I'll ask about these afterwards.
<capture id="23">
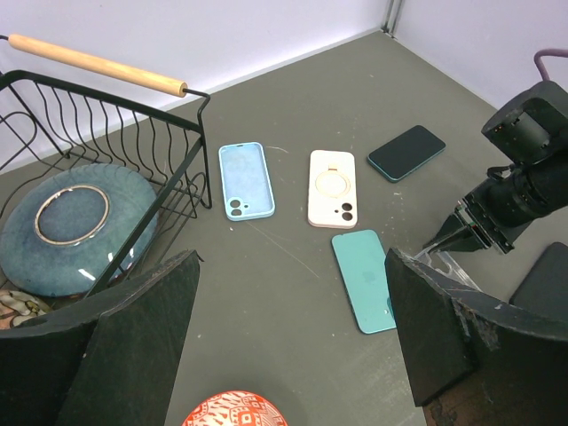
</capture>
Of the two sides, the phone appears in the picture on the right.
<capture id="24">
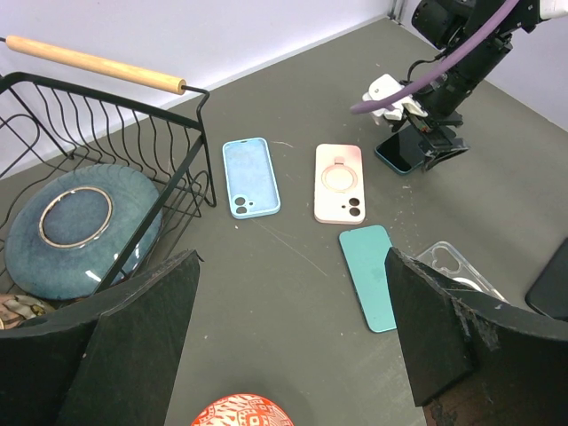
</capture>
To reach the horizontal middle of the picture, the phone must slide left.
